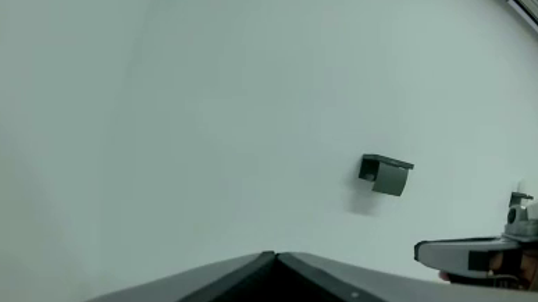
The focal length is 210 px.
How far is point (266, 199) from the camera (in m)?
0.808
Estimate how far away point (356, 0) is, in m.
0.862
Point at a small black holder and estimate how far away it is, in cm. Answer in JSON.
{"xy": [387, 171], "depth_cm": 73.6}
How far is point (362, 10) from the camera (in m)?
0.861
